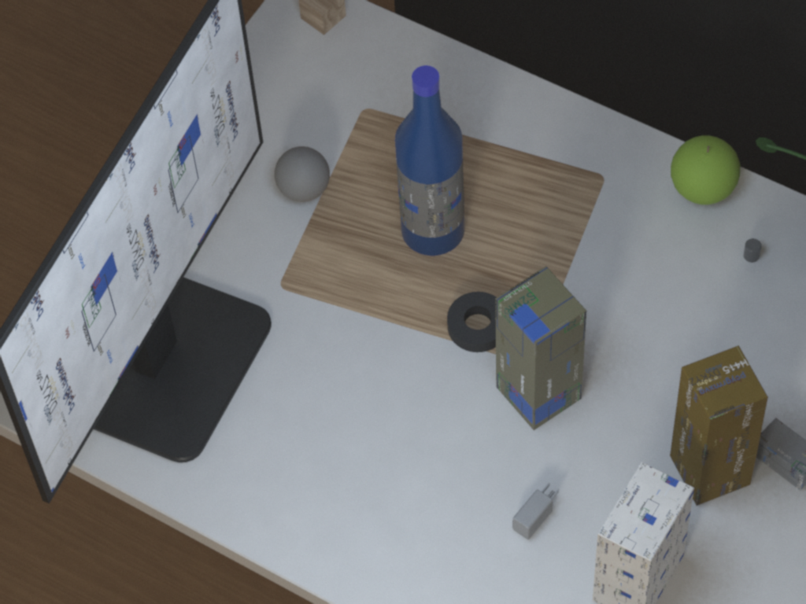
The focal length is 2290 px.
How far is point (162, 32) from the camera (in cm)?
370.0
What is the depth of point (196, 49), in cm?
236.4
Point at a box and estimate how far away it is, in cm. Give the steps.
Location: (540, 347)
Edge pixels: (496, 348), (584, 348)
Span in the image = 584 - 496 = 88 px
Actual span ≈ 9.9 cm
Distance = focal length * actual span / span in the image = 2290 * 9.9 / 88 = 257.6 cm
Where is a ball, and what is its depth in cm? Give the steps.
Location: (301, 174)
Edge pixels: (274, 174), (329, 174)
Span in the image = 329 - 274 = 55 px
Actual span ≈ 6.5 cm
Distance = focal length * actual span / span in the image = 2290 * 6.5 / 55 = 270.6 cm
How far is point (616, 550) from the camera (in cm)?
233.6
